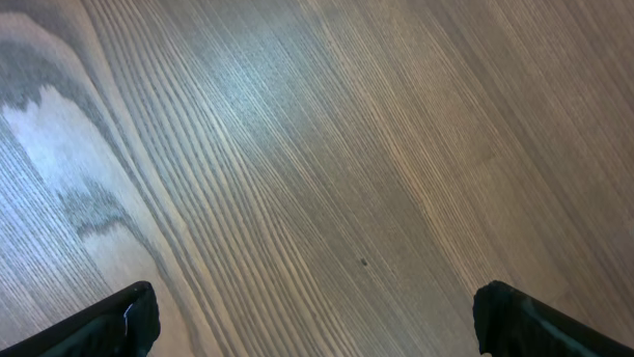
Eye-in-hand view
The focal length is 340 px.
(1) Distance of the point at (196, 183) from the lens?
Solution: 30.0 centimeters.
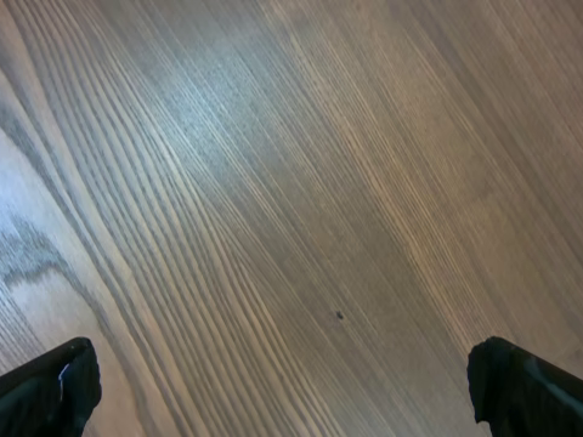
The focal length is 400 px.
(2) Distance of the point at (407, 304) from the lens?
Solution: 32.6 centimeters.
